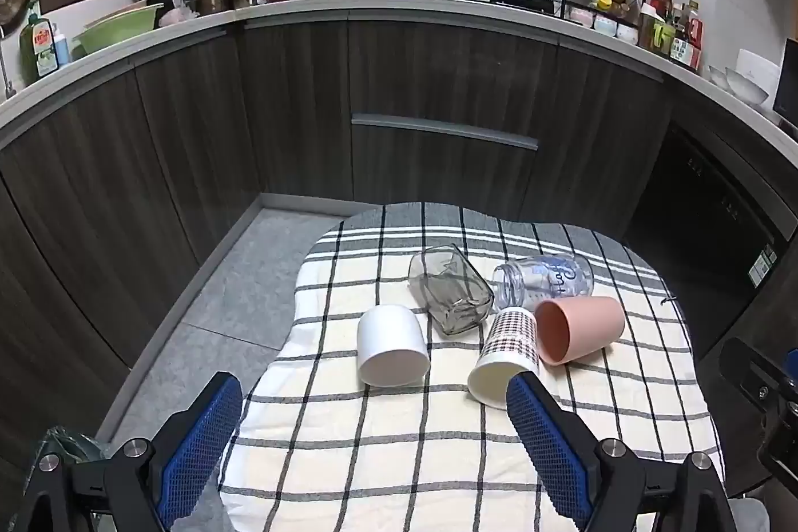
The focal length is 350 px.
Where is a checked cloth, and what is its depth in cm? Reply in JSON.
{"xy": [407, 463], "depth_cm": 29.4}
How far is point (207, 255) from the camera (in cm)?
108.9
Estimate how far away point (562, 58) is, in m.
0.74
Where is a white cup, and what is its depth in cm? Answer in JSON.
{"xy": [391, 346], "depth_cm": 30.9}
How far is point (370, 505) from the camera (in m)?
0.27
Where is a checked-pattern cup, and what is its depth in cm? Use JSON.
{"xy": [504, 357], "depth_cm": 29.8}
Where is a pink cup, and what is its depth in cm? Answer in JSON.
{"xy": [579, 329], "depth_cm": 32.3}
